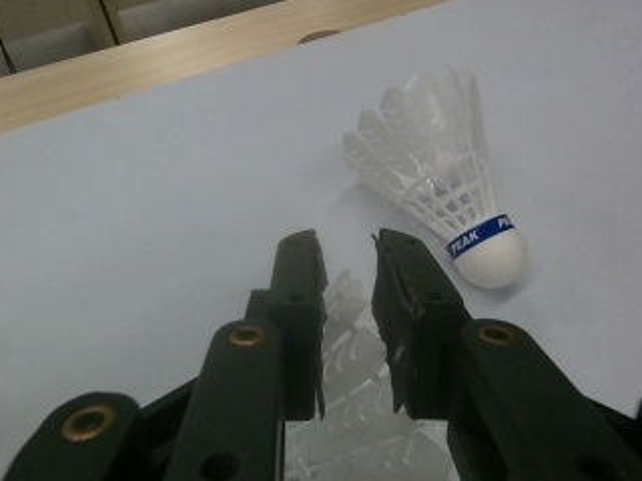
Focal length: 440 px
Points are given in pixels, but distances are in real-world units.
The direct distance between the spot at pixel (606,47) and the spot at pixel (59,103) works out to 355 mm.
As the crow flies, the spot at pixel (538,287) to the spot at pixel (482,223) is 40 mm.
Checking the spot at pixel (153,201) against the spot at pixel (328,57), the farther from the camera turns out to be the spot at pixel (328,57).
